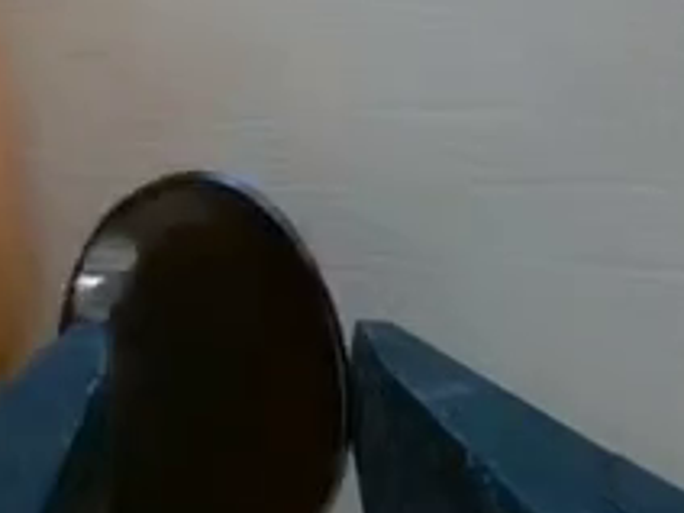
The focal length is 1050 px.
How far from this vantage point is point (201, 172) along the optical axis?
124 mm

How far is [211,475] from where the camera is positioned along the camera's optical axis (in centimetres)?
12.4

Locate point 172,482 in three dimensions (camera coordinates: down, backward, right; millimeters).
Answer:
(27, -126, -21)

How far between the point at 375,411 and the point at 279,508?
0.030 meters

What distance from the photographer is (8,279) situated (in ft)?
0.441

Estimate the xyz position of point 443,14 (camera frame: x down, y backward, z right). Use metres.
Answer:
(-0.026, -0.113, 0.010)

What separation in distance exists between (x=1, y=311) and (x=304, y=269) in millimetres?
44

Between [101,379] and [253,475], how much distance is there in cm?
3.8

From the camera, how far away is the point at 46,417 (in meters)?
0.078

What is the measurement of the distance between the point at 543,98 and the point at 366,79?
0.019 meters

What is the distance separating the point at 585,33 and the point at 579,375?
0.035m

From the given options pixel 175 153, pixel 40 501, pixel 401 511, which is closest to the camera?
pixel 40 501

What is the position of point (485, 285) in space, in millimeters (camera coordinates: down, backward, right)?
(3, -116, 15)

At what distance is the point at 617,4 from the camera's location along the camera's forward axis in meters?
0.107

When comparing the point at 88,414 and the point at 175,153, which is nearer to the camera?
the point at 88,414

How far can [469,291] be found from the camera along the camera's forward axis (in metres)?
0.117

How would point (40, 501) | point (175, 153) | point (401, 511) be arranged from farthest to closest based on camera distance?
point (175, 153)
point (401, 511)
point (40, 501)

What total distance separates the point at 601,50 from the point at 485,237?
22 millimetres

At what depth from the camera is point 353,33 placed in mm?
117

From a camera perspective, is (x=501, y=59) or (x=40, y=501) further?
(x=501, y=59)

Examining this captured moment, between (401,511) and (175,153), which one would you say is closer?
(401,511)

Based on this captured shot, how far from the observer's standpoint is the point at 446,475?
8.5 centimetres

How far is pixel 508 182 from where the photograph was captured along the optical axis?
0.114 meters
